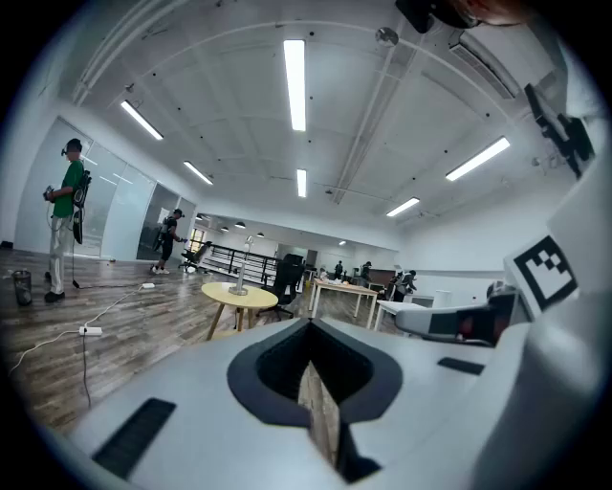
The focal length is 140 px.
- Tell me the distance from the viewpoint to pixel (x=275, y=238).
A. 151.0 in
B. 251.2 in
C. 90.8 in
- B.
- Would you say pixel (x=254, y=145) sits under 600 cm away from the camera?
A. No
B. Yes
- B.
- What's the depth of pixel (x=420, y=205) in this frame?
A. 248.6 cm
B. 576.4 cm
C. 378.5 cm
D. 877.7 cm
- C.
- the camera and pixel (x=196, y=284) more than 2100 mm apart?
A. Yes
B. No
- A.
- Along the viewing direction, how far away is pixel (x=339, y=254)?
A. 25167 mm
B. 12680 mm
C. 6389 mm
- C.
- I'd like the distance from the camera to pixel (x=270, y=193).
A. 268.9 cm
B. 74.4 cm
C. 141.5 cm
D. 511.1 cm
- D.
